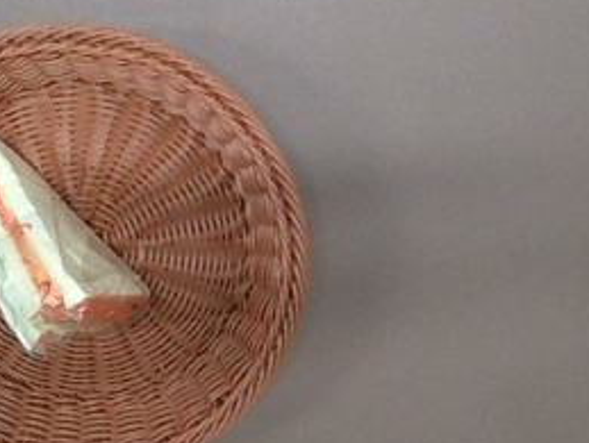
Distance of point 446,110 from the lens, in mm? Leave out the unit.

595

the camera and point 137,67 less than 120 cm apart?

yes

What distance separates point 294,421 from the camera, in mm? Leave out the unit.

635

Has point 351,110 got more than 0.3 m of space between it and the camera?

yes

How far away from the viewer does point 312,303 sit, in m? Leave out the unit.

0.616

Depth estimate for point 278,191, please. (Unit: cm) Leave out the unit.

54.2

